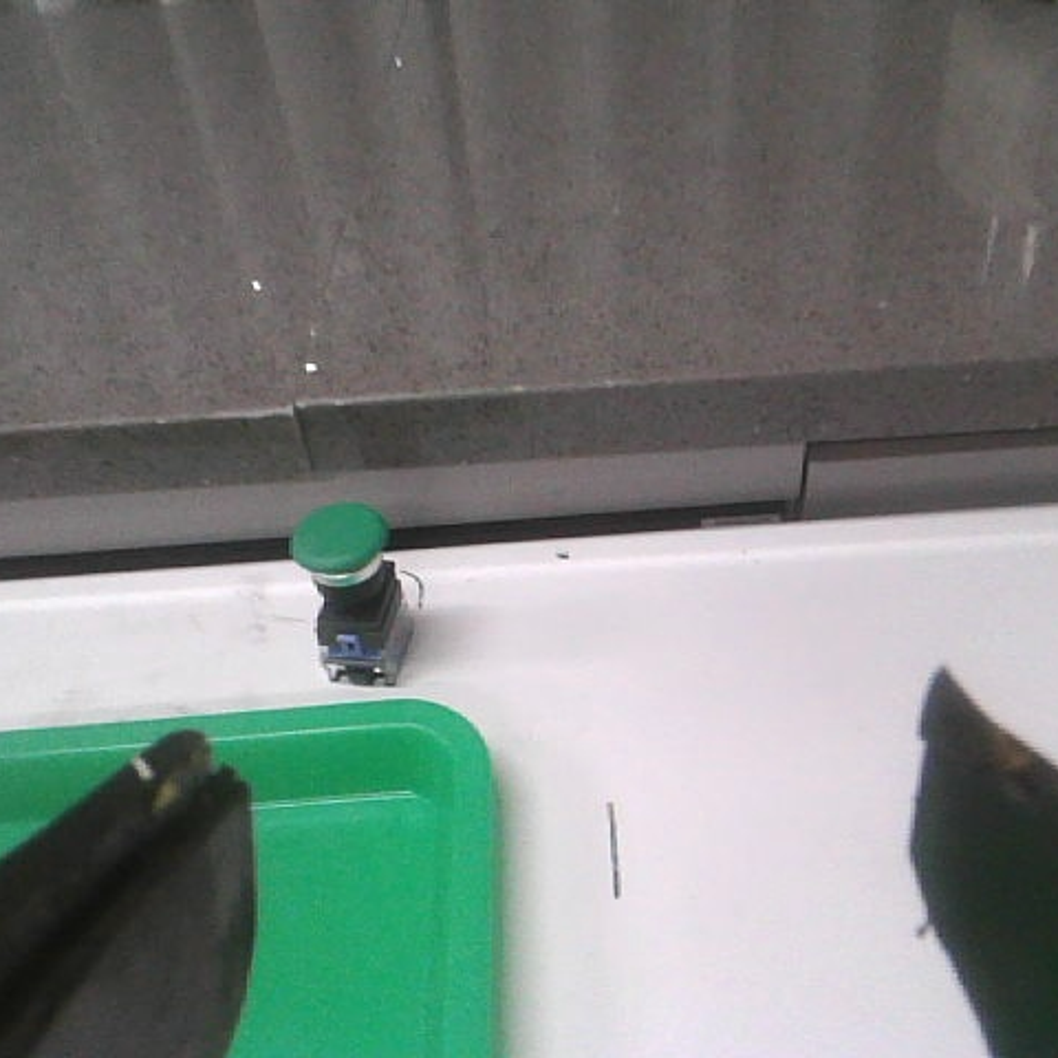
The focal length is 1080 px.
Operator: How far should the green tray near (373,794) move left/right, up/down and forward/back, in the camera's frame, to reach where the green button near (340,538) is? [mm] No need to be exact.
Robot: 14mm to the left, 97mm up, 7mm forward.
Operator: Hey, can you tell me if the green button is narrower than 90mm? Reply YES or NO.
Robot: YES.
